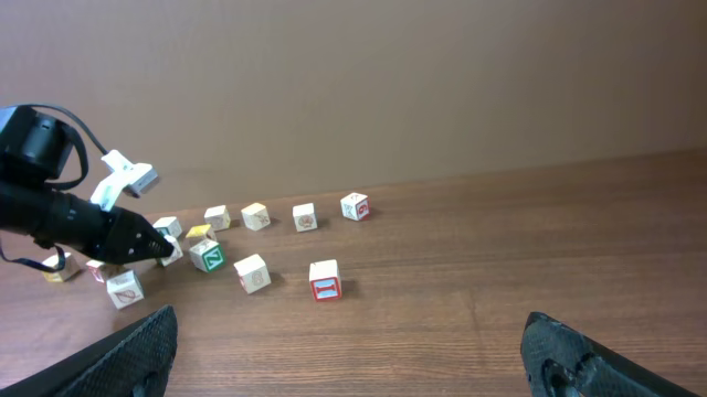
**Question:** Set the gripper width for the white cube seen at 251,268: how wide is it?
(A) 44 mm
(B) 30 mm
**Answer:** (B)

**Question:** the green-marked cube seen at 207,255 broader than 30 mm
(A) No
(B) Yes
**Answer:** (B)

